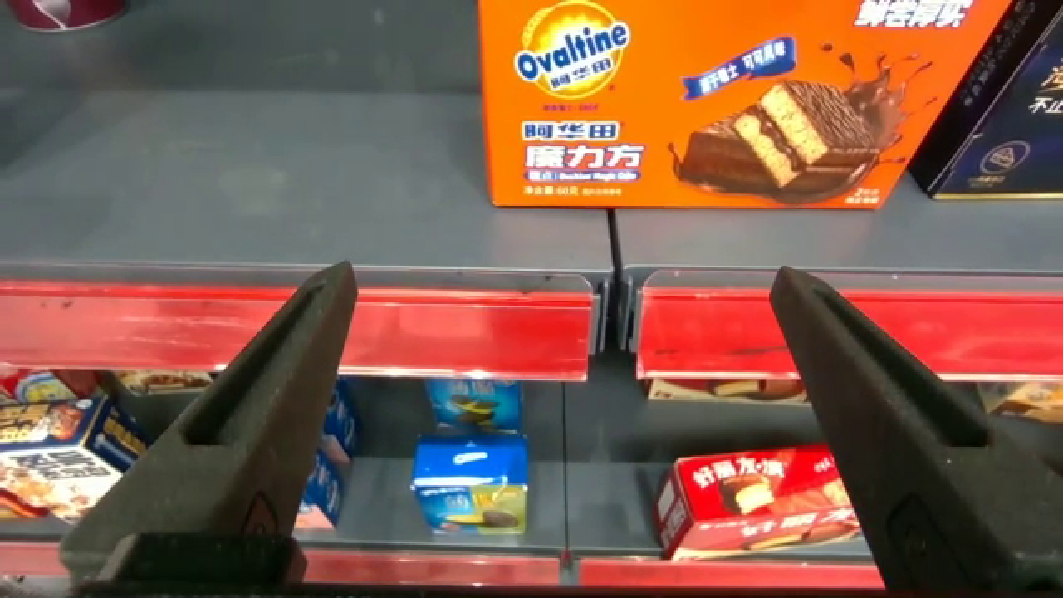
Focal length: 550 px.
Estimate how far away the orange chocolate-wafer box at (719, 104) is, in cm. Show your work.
Actual size ≈ 17.0 cm
Opposite edges: (484, 104), (944, 104)
Size in pixels = 944 - 484 = 460 px
Distance = focal length * actual size / size in pixels = 550 * 17.0 / 460 = 20.3 cm
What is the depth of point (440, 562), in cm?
54.1
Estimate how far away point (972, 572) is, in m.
0.068
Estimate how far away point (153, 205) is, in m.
0.251
